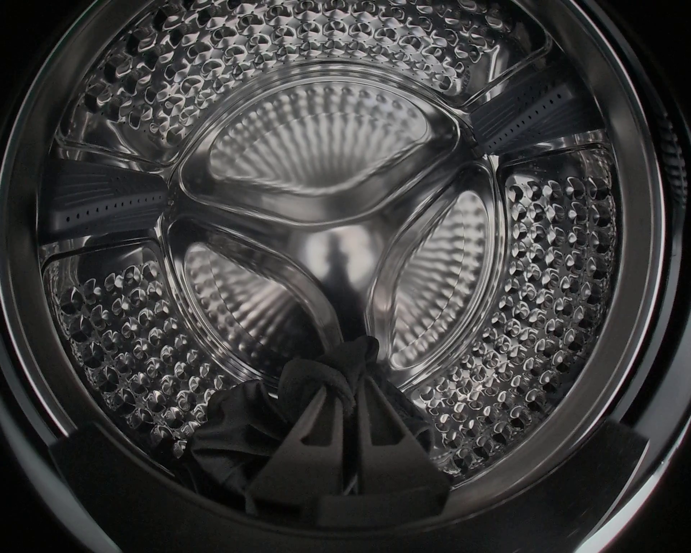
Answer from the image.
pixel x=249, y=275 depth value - 22.2 cm
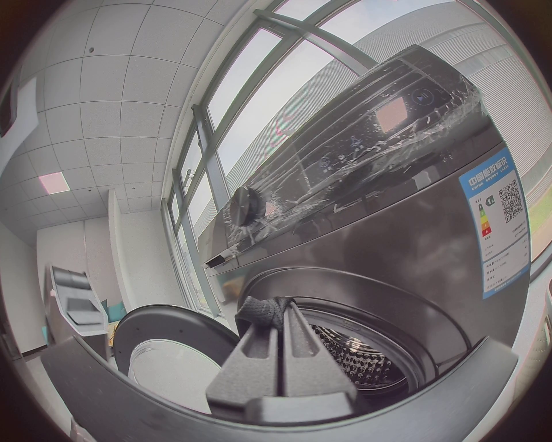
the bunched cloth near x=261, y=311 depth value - 7.0 cm
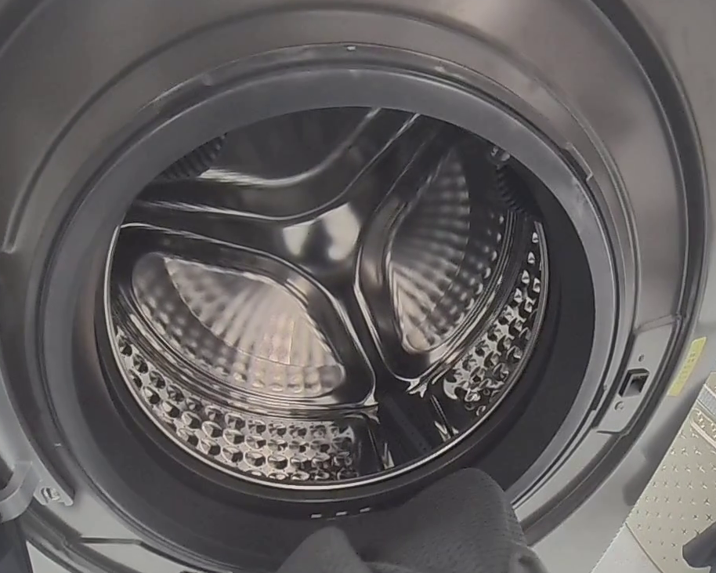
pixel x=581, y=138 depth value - 16.7 cm
